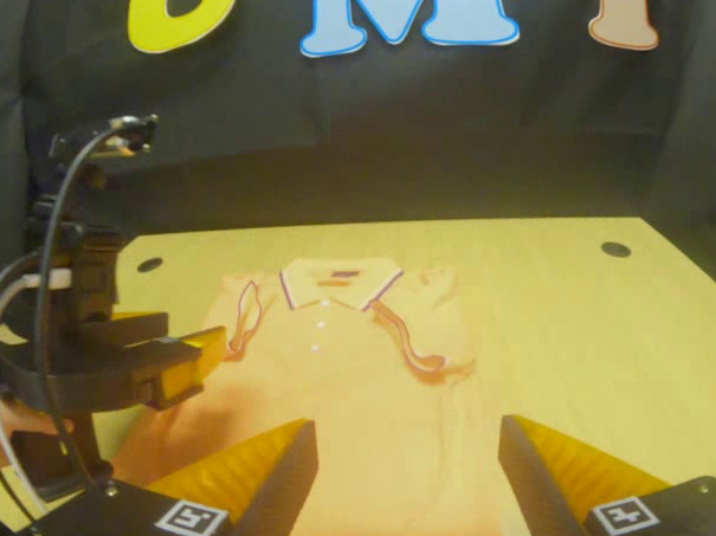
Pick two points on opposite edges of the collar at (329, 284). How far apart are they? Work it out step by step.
Real size ~ 14.9 cm
Endpoints: (282, 285), (390, 284)
Size in pixels = sqrt((390 - 282)**2 + (285 - 284)**2) = 108 px
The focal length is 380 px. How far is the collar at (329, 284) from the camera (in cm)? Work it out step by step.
Distance = focal length * real size / size in pixels = 380 * 14.9 / 108 = 52.4 cm
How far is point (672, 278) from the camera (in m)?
0.484
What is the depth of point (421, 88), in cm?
53.7
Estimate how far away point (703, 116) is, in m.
0.500
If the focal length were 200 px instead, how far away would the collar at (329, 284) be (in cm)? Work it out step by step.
Distance = focal length * real size / size in pixels = 200 * 14.9 / 108 = 27.6 cm
